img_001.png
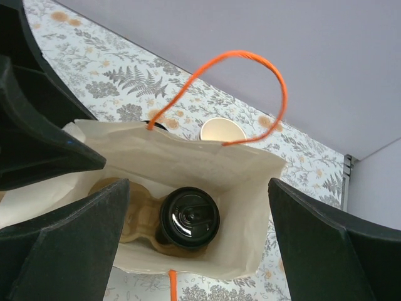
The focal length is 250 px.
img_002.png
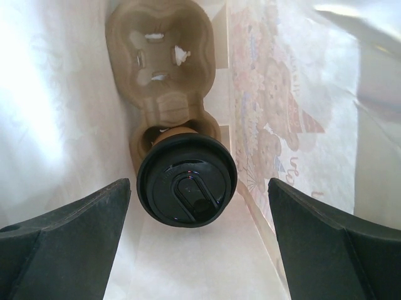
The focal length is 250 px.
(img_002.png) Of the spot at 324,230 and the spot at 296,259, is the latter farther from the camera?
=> yes
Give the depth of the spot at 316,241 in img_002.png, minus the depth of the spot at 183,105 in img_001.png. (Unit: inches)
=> -20.8 inches
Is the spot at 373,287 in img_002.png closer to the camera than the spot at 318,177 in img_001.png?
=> yes
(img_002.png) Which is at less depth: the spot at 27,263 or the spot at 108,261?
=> the spot at 27,263
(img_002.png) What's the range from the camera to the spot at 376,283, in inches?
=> 2.4 inches
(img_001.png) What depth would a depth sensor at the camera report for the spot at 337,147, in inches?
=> 27.5 inches
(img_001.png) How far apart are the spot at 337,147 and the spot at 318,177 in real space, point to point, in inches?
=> 5.3 inches
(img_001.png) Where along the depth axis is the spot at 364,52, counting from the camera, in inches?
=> 19.5 inches
